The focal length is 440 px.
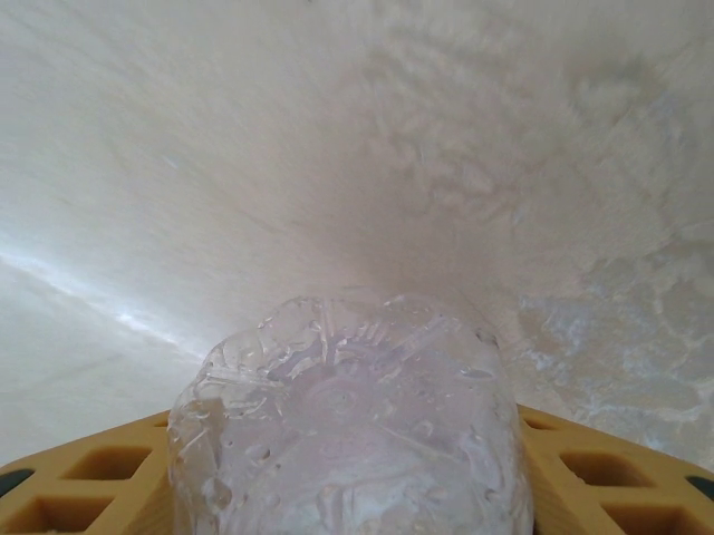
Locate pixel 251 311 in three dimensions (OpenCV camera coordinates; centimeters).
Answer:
(-3.7, 1.7, 16.0)

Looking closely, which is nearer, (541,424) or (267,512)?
(267,512)

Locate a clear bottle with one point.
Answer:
(346,429)

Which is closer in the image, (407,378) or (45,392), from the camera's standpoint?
(407,378)

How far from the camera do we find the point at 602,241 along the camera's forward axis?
0.156m

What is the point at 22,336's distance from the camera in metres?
0.161

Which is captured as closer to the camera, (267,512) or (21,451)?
(267,512)

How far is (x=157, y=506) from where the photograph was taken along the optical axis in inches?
2.48

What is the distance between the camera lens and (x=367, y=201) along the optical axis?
151 mm

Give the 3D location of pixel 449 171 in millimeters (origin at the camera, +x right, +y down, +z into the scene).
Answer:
(32, -32, 149)

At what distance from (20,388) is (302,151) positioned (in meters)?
0.140

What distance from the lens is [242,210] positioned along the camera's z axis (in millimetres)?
151

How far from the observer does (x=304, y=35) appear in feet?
0.455

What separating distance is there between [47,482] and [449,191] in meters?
0.130

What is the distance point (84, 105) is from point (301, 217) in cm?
8.0

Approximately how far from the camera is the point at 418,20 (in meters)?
0.138

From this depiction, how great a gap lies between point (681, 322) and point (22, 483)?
0.648 feet

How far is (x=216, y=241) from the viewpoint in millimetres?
154
